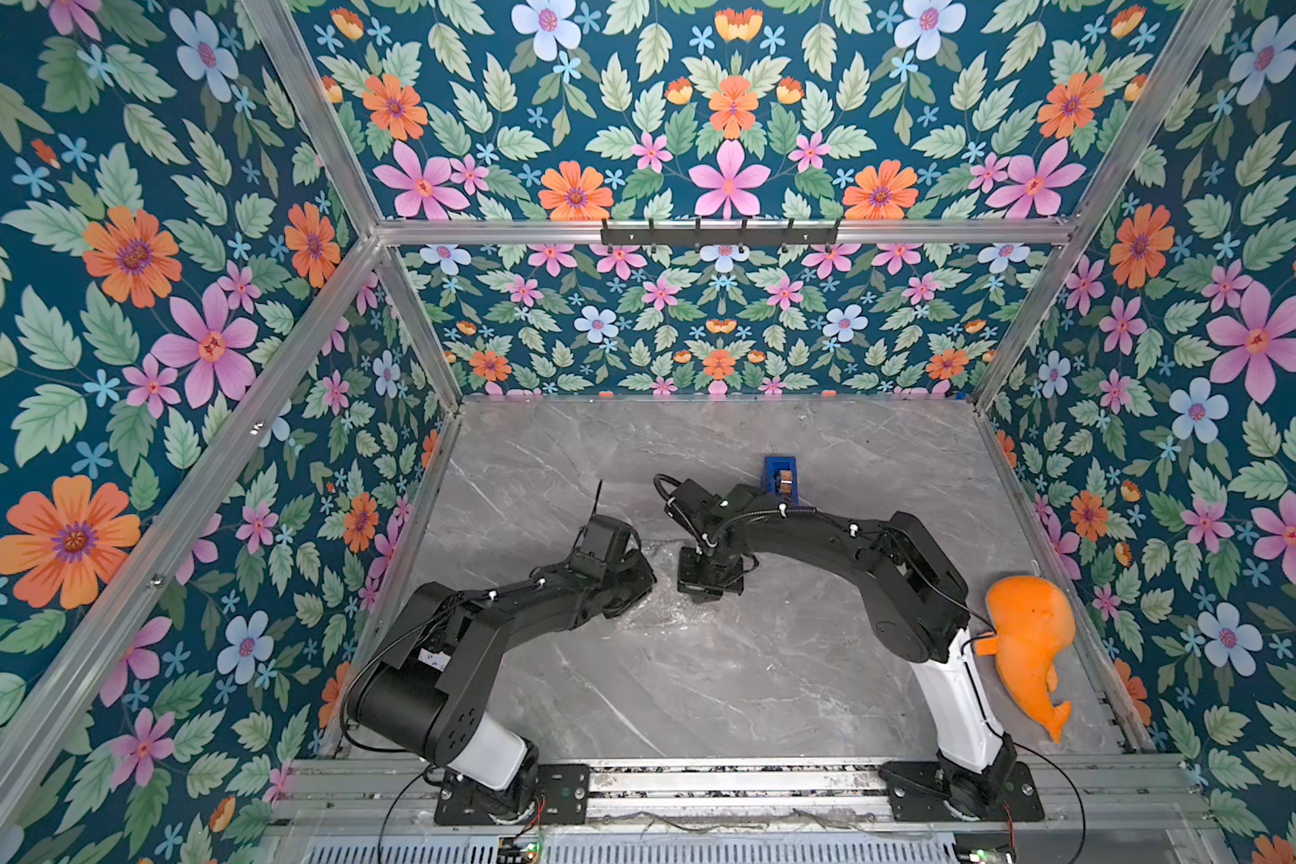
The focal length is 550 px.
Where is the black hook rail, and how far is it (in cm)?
(698, 236), 93.6 cm
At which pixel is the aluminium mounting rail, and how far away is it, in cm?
(312, 796), 76.7 cm
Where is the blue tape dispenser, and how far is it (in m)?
(785, 473), 1.008 m
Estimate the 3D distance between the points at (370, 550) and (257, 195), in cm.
56.9
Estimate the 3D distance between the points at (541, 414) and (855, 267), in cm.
70.4
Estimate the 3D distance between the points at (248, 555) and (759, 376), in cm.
93.3
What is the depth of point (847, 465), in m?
1.119
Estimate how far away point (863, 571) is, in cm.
53.2
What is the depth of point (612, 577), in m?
0.792
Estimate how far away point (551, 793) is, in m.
0.747
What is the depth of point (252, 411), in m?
0.676
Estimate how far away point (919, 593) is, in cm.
56.4
